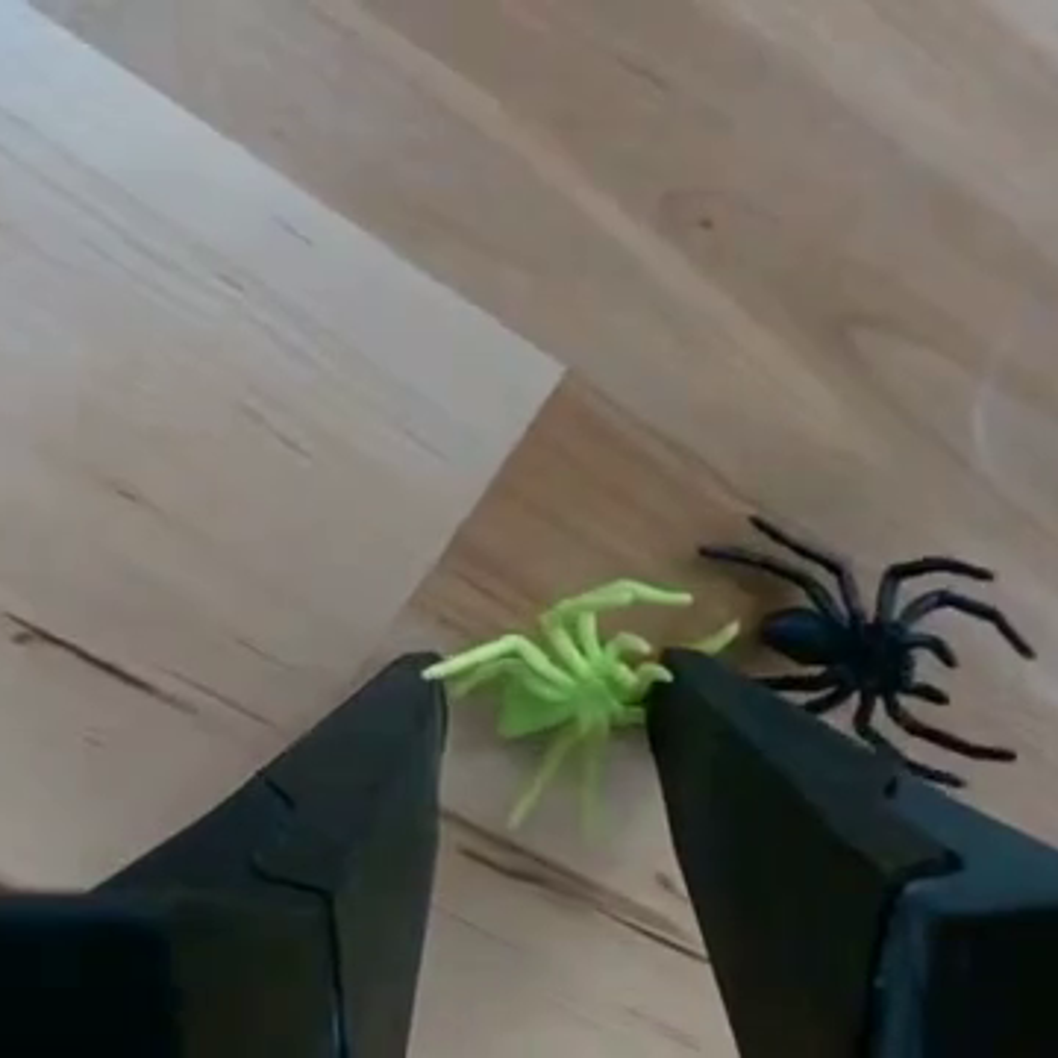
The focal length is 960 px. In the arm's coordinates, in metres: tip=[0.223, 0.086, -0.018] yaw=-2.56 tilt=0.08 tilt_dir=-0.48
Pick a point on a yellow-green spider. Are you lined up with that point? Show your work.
Yellow-green spider: at (577, 674)
Where the gripper would land: (561, 690)
Offset right in the image ≈ 0.001 m
Offset up in the image ≈ 0.004 m
Image right, in the arm's axes = (cos(yaw), sin(yaw)) = (cos(-2.56), sin(-2.56)) = (-0.836, -0.549)
Image up, in the arm's axes = (-sin(yaw), cos(yaw)) = (0.549, -0.836)
Move = offset right × image right + offset up × image up = 0.001 × (-0.836, -0.549) + 0.004 × (0.549, -0.836) = (0.001, -0.004) m
Goal = tip + move = (0.223, 0.086) + (0.001, -0.004) = (0.224, 0.082) m
Distance to move = √(0.001² + (-0.004)²) = 0.004 m
Lined up (within 0.02 m)? 0.004 < 0.02, so yes
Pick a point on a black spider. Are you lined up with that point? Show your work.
Black spider: at (865, 639)
Where the gripper would land: (561, 690)
Offset right in the image ≈ 0.033 m
Offset up in the image ≈ 0.008 m
Image right, in the arm's axes = (cos(yaw), sin(yaw)) = (cos(-2.56), sin(-2.56)) = (-0.836, -0.549)
Image up, in the arm's axes = (-sin(yaw), cos(yaw)) = (0.549, -0.836)
Move = offset right × image right + offset up × image up = 0.033 × (-0.836, -0.549) + 0.008 × (0.549, -0.836) = (-0.023, -0.025) m
Goal = tip + move = (0.223, 0.086) + (-0.023, -0.025) = (0.200, 0.061) m
Distance to move = √((-0.023)² + (-0.025)²) = 0.034 m
Lined up (within 0.02 m)? 0.034 ≥ 0.02, so no
